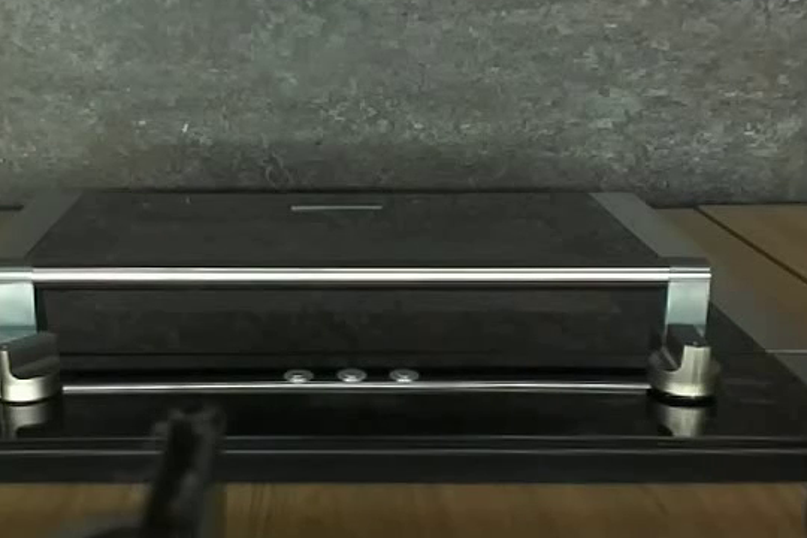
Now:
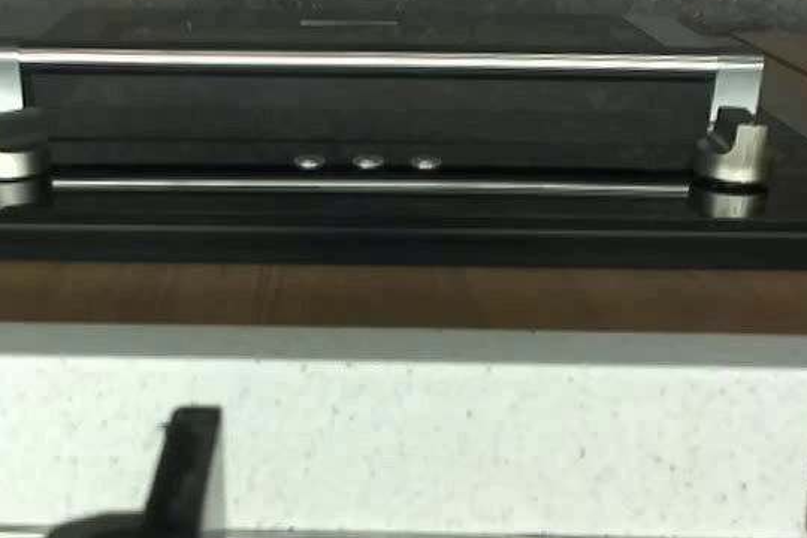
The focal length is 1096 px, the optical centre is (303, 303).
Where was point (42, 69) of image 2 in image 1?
[53, 287]
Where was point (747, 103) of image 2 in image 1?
[696, 315]
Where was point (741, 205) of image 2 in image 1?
[691, 418]
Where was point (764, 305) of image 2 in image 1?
[710, 523]
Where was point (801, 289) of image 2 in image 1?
[745, 503]
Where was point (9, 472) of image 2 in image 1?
out of view
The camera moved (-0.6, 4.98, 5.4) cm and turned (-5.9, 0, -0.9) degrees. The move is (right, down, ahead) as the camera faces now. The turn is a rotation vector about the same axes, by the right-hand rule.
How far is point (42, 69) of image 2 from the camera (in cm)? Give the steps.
Same point in image 1: (53, 287)
Lens distortion: small
Without the rotation = (53, 287) rotated by (5.9, 0, 0.9) degrees = (52, 170)
Shift in y = 170 − 69 = 101 px
Pixels from centre = 170 − 303 = -133 px
Depth = (focal length × move down − pixels from centre × move ahead) / shift = (1096 × 4.98 − (-133) × 5.4) / 101 = (5458.08 − (-718.2)) / 101 = 6176.28 / 101 = 61.2 cm
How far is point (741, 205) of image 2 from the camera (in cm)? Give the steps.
Same point in image 1: (691, 418)
Lens distortion: small
Without the rotation = (691, 418) rotated by (5.9, 0, 0.9) degrees = (688, 311)
Shift in y = 311 − 205 = 106 px
Pixels from centre = 311 − 303 = 8 px
Depth = (focal length × move down − pixels from centre × move ahead) / shift = (1096 × 4.98 − 8 × 5.4) / 106 = (5458.08 − 43.2) / 106 = 5414.88 / 106 = 51.1 cm
